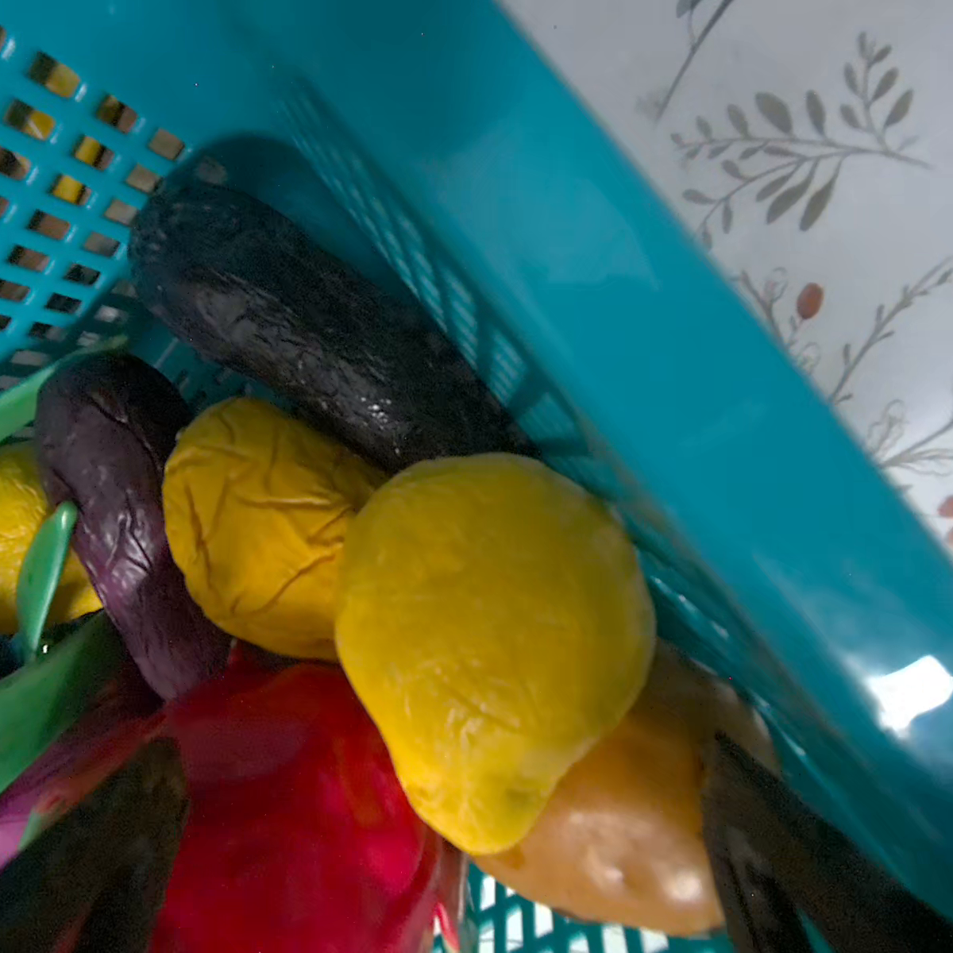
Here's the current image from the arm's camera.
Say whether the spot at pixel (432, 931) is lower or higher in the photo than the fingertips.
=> lower
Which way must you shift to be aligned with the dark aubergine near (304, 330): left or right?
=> left
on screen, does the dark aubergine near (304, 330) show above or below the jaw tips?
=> above
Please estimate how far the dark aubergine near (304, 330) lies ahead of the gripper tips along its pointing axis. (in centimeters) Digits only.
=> 5.7
